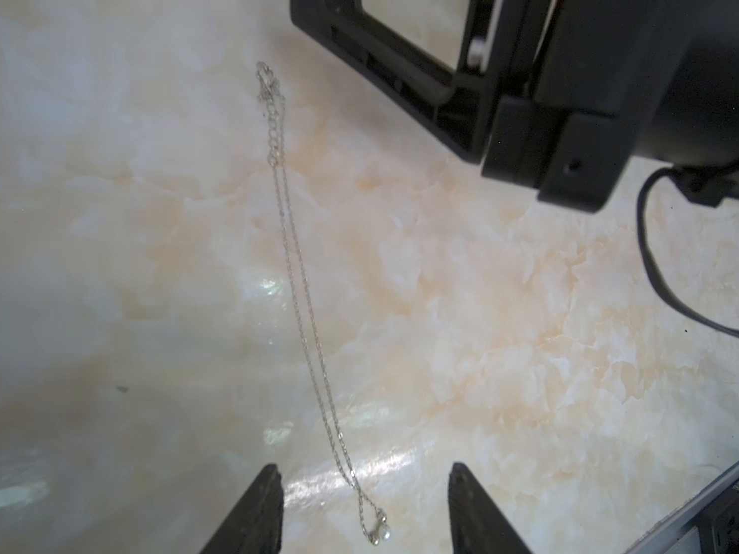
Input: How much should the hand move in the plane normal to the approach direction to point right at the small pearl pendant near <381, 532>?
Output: 6 mm to the right, 65 mm down.
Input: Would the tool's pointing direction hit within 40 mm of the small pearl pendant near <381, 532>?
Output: no
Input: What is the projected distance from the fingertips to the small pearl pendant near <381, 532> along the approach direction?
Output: Approx. 25 mm.
